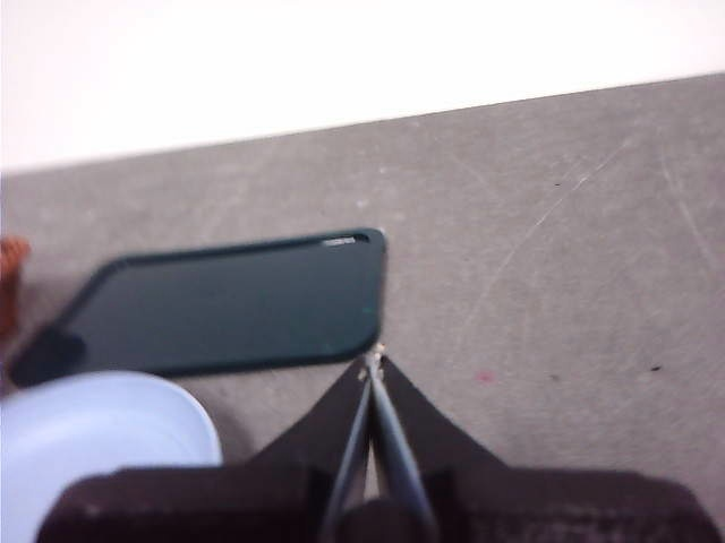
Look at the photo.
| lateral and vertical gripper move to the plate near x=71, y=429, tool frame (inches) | left: 7; down: 5 |
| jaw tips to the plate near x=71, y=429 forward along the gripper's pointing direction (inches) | 6 |
